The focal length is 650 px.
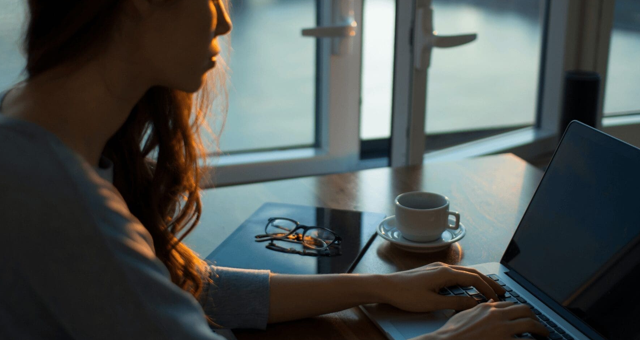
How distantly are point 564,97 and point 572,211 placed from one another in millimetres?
1797

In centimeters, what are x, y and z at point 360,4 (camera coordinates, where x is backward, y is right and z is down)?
(-215, 14, -55)

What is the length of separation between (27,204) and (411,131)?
4.94ft

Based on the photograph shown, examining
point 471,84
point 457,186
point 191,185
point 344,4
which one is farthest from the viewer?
point 471,84

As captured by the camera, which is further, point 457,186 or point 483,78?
point 483,78

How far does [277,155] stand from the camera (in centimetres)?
238

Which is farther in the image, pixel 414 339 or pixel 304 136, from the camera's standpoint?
pixel 304 136

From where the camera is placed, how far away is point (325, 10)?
2.15 meters

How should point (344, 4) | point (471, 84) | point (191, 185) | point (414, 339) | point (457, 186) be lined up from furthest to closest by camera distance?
point (471, 84) → point (344, 4) → point (457, 186) → point (191, 185) → point (414, 339)

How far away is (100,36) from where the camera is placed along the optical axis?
2.24 ft

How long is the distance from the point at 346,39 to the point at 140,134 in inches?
53.6

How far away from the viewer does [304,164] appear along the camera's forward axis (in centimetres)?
236

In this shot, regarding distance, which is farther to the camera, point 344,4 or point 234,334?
point 344,4

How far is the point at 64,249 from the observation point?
22.5 inches

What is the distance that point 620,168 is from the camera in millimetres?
821

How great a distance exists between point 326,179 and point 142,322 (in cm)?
84

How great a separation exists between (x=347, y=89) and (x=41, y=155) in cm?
172

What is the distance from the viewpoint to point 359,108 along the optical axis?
231cm

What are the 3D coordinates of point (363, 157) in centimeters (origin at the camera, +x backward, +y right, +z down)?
(-264, 18, -5)

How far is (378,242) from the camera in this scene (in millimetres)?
1105

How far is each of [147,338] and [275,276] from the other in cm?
35

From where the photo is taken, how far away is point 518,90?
105 inches

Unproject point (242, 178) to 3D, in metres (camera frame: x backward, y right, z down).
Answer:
(-2.32, -0.28, 0.03)
